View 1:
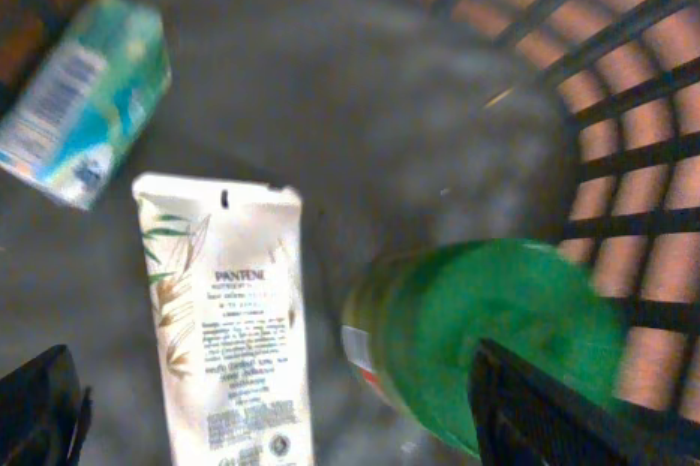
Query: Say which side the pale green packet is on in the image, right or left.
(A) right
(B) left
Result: B
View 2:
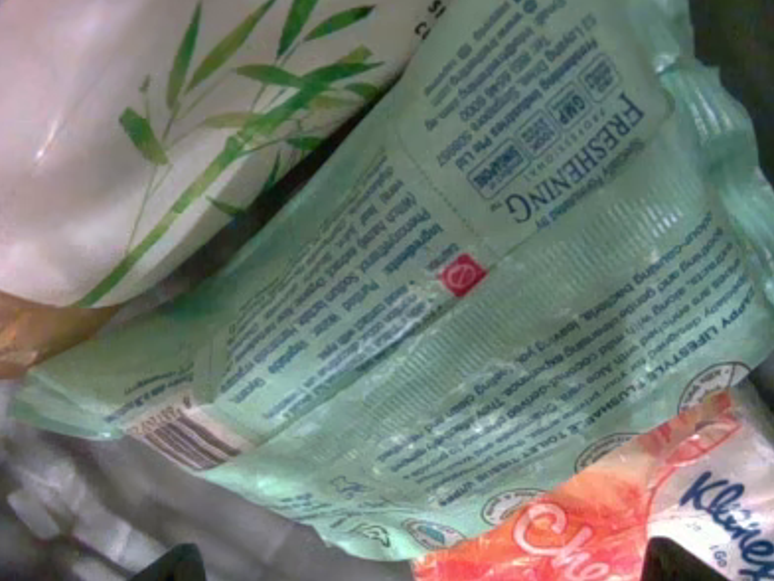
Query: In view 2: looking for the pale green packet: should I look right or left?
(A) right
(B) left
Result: A
